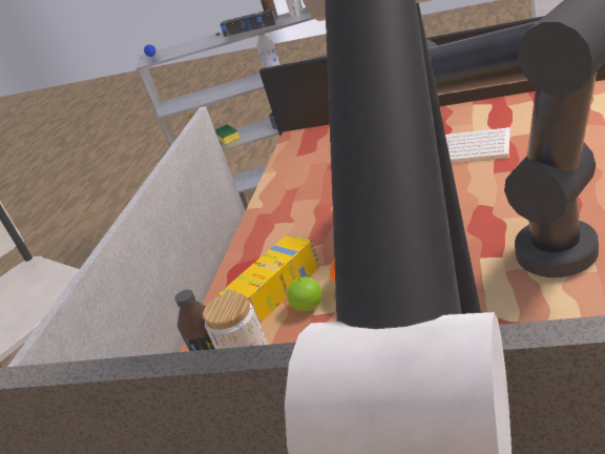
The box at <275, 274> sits 126.5 centimeters from the camera.
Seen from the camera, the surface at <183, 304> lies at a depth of 109.0 centimeters.
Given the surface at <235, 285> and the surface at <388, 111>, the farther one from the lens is the surface at <235, 285>.
